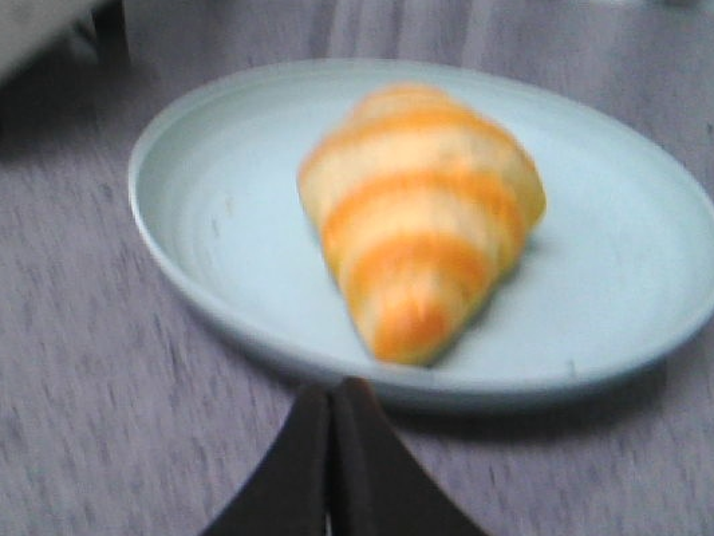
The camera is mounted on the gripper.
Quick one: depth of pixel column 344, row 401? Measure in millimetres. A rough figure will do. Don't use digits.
one hundred four millimetres
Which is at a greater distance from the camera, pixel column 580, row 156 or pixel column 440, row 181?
pixel column 580, row 156
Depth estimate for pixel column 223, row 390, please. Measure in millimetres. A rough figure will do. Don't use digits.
one hundred eighty-four millimetres
